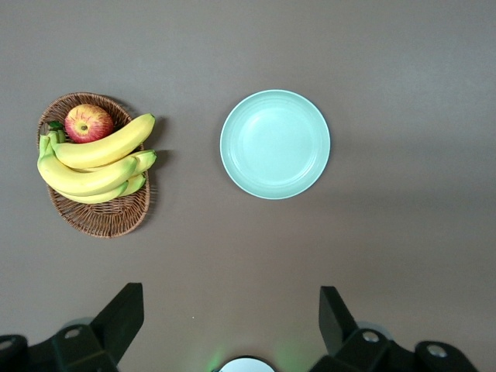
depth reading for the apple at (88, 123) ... 50.4 cm
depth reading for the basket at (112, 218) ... 61.1 cm
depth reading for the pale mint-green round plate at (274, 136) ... 55.9 cm
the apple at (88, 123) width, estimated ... 7.5 cm
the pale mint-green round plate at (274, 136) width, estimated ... 19.9 cm
